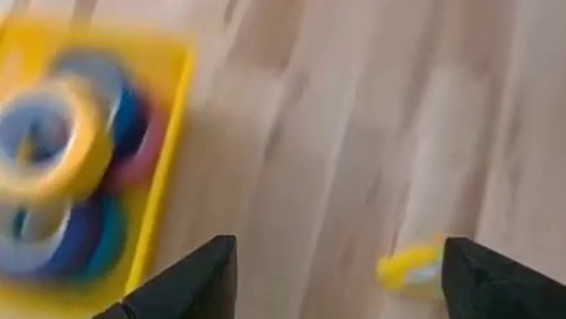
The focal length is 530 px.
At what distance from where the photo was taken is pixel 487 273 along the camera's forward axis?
0.086m

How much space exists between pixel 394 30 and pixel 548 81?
0.101 metres

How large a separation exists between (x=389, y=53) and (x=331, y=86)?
4.3cm

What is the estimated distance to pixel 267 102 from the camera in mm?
331

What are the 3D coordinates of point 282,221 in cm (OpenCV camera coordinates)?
(0.0, 3.6, 31.0)

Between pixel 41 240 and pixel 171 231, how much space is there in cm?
7.3

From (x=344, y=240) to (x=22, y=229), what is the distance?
170mm

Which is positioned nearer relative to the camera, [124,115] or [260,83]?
[124,115]

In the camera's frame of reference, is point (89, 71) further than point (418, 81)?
No

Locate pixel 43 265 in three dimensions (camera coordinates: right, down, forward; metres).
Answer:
(-0.115, 0.051, 0.256)

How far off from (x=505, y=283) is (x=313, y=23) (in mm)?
284

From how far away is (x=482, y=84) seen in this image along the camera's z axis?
0.329 meters

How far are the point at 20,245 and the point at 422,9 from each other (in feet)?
0.893

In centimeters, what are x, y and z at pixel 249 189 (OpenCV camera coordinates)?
(-2.0, 1.8, 31.6)

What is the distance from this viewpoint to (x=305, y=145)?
322 millimetres

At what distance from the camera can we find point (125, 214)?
1.001 feet

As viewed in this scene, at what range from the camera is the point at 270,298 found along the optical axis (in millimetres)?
297

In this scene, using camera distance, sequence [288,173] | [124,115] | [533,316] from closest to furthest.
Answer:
1. [533,316]
2. [124,115]
3. [288,173]

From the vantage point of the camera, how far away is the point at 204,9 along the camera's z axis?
0.351m

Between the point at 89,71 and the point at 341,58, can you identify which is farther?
the point at 341,58

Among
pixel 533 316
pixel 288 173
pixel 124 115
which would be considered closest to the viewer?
pixel 533 316

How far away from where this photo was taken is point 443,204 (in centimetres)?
30.9

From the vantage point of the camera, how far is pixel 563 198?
30.7 centimetres
